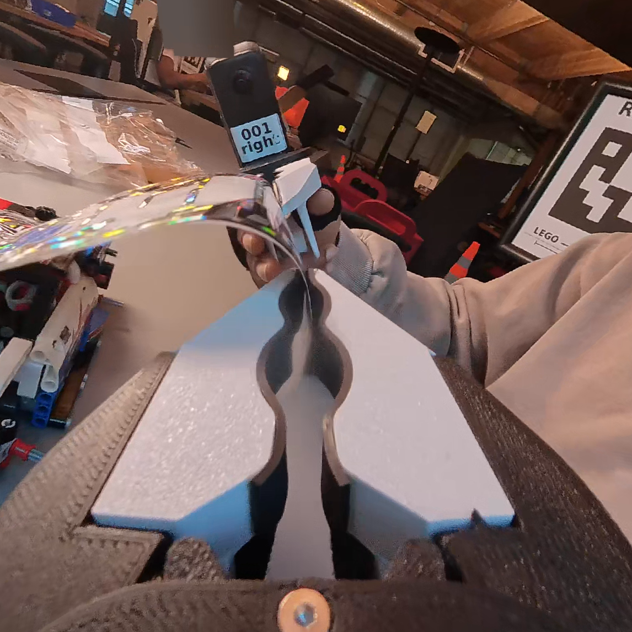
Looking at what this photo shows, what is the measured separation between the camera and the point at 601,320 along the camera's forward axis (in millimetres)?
355

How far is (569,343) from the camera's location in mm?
360

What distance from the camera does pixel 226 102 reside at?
13.13 inches

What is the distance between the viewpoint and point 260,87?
13.06 inches

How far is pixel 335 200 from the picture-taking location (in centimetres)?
30.6

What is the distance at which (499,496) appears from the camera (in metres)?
0.068

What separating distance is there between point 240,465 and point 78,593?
0.026m

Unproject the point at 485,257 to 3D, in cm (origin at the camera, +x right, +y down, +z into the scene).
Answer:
(90.4, -31.5, 239.2)

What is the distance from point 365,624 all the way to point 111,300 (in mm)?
357

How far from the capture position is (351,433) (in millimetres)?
78

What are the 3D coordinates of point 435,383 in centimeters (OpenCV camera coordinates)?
(2.4, 1.3, 8.9)

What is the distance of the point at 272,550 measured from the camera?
0.227 metres

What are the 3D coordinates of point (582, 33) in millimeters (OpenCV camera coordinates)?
(2327, -2467, 3923)

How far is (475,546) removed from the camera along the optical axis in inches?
2.44
